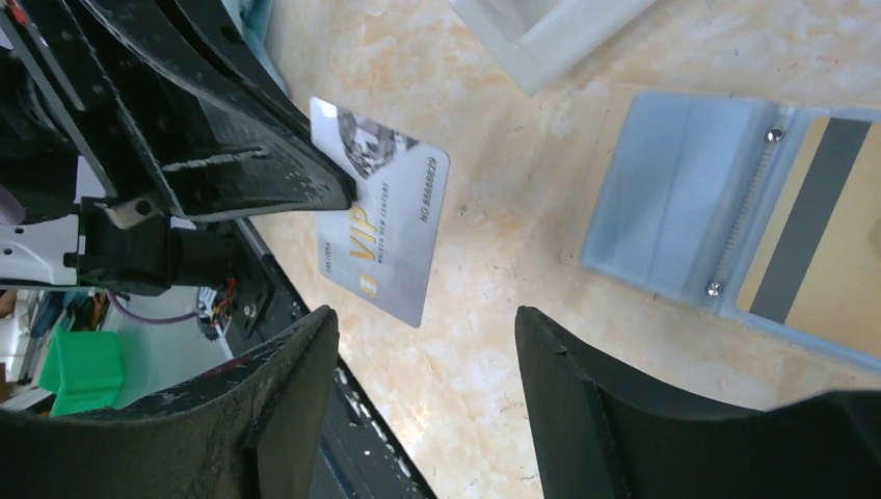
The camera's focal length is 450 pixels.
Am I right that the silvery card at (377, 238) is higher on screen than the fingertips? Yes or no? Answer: Yes.
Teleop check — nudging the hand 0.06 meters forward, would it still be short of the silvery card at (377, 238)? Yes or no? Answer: No.
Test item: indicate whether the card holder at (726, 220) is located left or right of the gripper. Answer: Easy: right.
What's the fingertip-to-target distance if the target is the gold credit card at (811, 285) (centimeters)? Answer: It measures 15.8 centimeters.
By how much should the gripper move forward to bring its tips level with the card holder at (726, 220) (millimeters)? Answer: It's 61 millimeters.
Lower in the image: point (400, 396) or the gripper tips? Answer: Point (400, 396) is lower in the image.
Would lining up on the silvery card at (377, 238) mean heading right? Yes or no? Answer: No.
